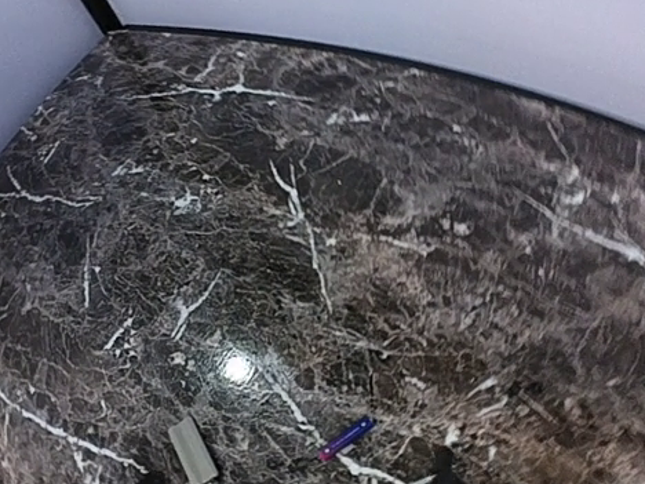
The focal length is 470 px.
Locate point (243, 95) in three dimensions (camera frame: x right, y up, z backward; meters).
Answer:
(-0.089, 0.167, -0.517)

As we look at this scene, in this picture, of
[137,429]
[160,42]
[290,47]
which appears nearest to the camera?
[137,429]

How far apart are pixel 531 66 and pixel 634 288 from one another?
0.243 metres

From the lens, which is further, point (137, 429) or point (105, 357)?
point (105, 357)

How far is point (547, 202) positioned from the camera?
37.0 centimetres

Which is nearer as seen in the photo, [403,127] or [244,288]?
[244,288]

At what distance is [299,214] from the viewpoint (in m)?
0.417

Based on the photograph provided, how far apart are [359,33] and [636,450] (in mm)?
494

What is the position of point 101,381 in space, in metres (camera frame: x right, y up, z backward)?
(-0.195, -0.123, -0.373)

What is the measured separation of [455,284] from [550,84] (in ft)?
0.817

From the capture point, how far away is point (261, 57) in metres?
0.548

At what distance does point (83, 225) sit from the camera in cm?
47.3

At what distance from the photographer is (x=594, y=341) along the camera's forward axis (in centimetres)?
30.6

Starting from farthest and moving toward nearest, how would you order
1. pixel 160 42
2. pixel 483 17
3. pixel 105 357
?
pixel 160 42
pixel 483 17
pixel 105 357

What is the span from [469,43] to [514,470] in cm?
39.7

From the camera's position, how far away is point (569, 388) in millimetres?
294

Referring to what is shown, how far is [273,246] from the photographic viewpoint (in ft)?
1.331

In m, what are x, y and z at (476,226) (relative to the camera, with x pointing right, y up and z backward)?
(0.126, 0.013, -0.373)

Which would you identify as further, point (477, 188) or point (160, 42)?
point (160, 42)

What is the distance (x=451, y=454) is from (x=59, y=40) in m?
0.813

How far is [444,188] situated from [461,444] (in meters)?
0.212

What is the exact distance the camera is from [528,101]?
0.428 metres

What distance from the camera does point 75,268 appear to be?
1.458ft
